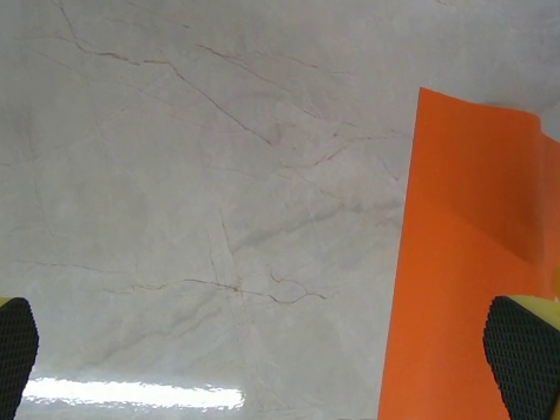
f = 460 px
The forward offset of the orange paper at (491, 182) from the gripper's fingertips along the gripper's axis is 7.4 in.
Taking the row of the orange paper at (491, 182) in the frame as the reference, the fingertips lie below it.
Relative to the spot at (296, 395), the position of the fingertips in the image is higher.
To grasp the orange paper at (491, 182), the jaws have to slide right.
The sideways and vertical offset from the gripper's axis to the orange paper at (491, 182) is 6.0 in to the right and 3.1 in down.
